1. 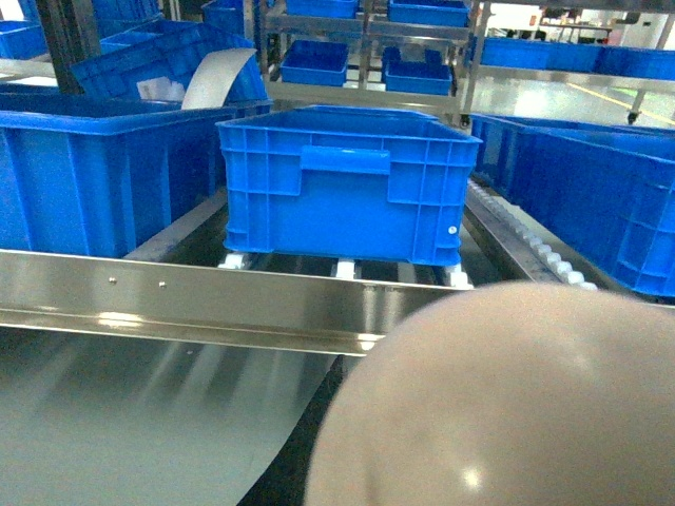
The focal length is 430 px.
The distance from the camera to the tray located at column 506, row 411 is 6.2 cm.
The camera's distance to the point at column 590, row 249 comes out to 62.4 cm.
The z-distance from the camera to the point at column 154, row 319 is 48.2 cm.
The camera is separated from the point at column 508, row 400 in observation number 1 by 6.3 cm.
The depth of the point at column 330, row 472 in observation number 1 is 7.4 cm.
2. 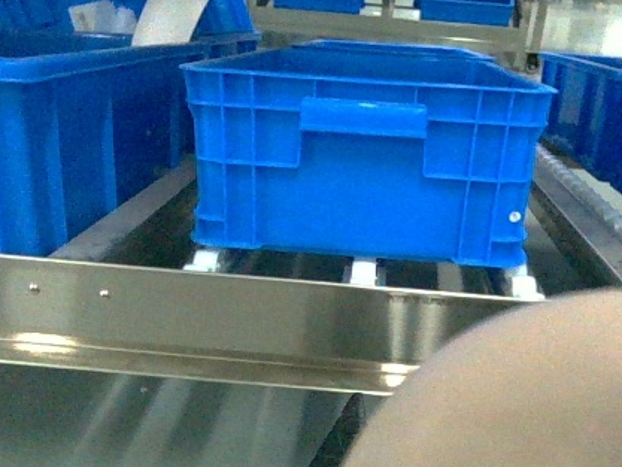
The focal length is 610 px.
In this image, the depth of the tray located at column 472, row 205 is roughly 51.9 cm.
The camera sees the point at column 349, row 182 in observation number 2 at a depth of 52.6 cm.
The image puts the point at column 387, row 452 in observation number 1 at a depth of 6.7 cm.
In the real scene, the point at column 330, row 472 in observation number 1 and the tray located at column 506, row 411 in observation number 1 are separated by 3.3 cm, point to point.
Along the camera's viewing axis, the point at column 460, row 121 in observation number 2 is 48.6 cm out.
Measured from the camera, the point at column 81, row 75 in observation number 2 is 53.0 cm away.
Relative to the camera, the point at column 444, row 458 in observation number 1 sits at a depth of 6.1 cm.
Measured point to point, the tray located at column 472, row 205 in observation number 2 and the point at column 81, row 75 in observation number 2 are 35.2 cm apart.
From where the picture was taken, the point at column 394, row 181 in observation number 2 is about 52.0 cm away.
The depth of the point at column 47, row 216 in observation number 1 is 46.5 cm.
